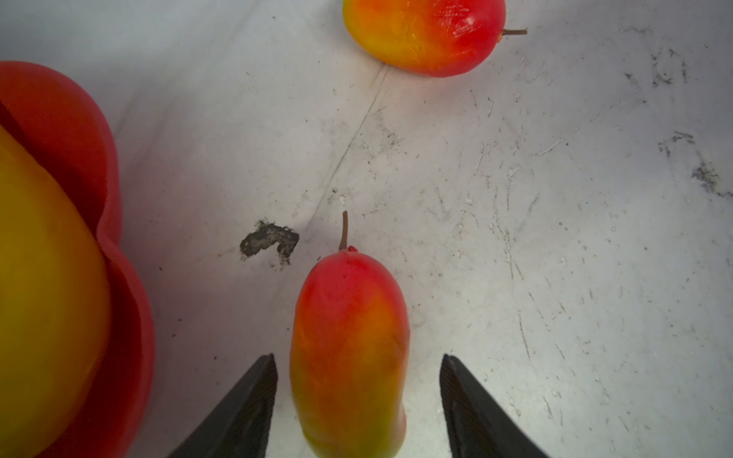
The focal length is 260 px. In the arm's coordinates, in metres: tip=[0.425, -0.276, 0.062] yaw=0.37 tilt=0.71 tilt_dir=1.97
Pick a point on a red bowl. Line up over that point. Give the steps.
Red bowl: pixel (85, 153)
Where the gripper would land: (358, 374)
Error right in the picture ≈ -0.115 m
Error up in the picture ≈ 0.081 m
Picture right, in the arm's axes = (cos(yaw), sin(yaw)) = (cos(0.37), sin(0.37)) = (0.932, 0.362)
Picture up, in the arm's axes = (-sin(yaw), cos(yaw)) = (-0.362, 0.932)
Move = error right * picture right + error up * picture up = -0.115 * (0.932, 0.362) + 0.081 * (-0.362, 0.932) = (-0.137, 0.034) m
New position = tip + move = (0.425, -0.276) + (-0.137, 0.034) = (0.288, -0.242) m
Distance to move = sqrt((-0.137)^2 + 0.034^2) = 0.141 m
Already lined up (within 0.02 m)? 0.141 >= 0.02, so no
